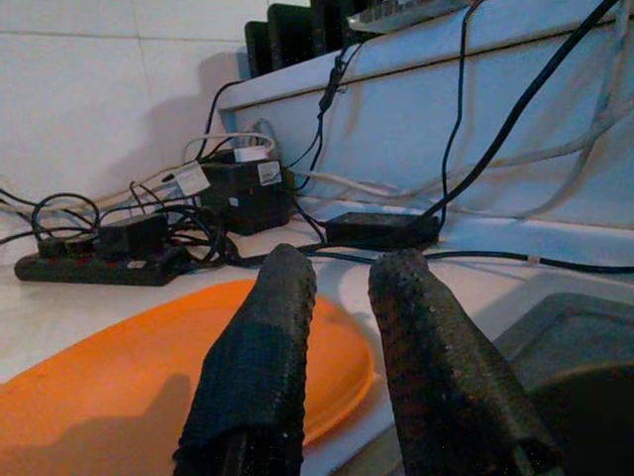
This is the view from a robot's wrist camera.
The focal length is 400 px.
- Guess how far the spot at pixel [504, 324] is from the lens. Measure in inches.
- 11.0 inches
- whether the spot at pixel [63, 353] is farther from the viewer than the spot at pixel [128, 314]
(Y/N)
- N
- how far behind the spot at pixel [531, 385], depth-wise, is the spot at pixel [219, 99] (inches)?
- 19.9 inches
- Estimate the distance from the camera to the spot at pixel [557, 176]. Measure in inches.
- 13.4 inches
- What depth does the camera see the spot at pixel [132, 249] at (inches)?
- 17.8 inches
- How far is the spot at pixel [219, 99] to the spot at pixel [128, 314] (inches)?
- 18.8 inches
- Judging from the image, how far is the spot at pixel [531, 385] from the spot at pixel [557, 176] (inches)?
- 8.0 inches
